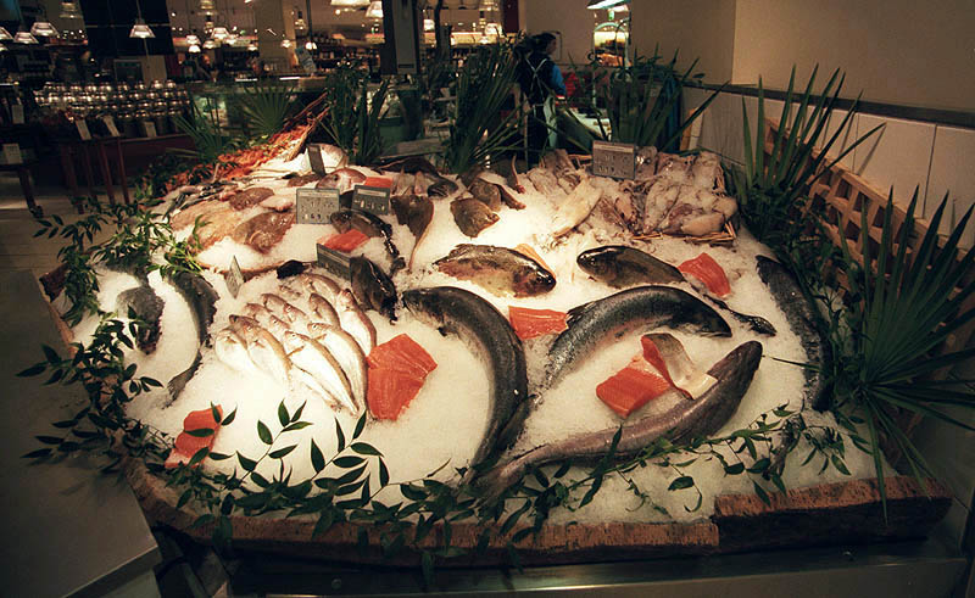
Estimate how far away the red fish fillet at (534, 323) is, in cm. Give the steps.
Opposite edges: (508, 321), (567, 325)
True size ~ 19.0 cm
Apparent size = sqrt((567 - 508)**2 + (325 - 321)**2) = 59 px
Focal length ~ 550 px
Distance = focal length * true size / apparent size = 550 * 19.0 / 59 = 177.1 cm
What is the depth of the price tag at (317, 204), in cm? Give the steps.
Opposite edges: (294, 206), (341, 206)
True size ~ 21.5 cm
Apparent size = 341 - 294 = 47 px
Distance = focal length * true size / apparent size = 550 * 21.5 / 47 = 251.6 cm
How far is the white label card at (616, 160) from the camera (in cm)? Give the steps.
Opposite edges: (591, 159), (635, 159)
True size ~ 20.5 cm
Apparent size = 635 - 591 = 44 px
Distance = focal length * true size / apparent size = 550 * 20.5 / 44 = 256.2 cm
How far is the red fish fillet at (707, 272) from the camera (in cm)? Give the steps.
Opposite edges: (683, 261), (730, 292)
True size ~ 20.5 cm
Apparent size = sqrt((730 - 683)**2 + (292 - 261)**2) = 56 px
Distance = focal length * true size / apparent size = 550 * 20.5 / 56 = 201.3 cm
